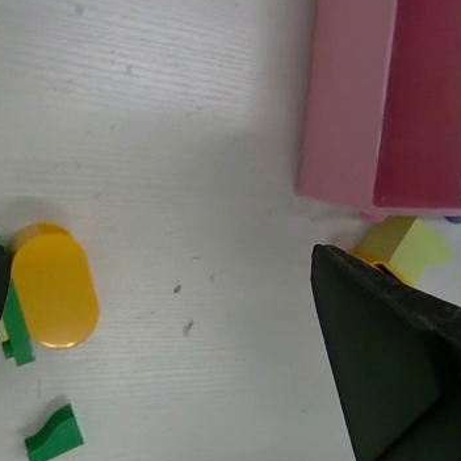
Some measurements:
- Which half of the photo, right or left, would you crop off to get rid of the pink container @ 360,112?
(a) left (b) right
- (b) right
- If the centre marker had to be moved to sit on the pink container @ 360,112, should the marker go right or left?
(a) left (b) right
- (b) right
- If someone accidentally deleted half the image and the rounded yellow lego @ 50,269 vanished, which half went, left or right?
(a) left (b) right
- (a) left
- Which half of the frame is the better place to drop a tool that must not touch the rounded yellow lego @ 50,269, left or right?
(a) left (b) right
- (b) right
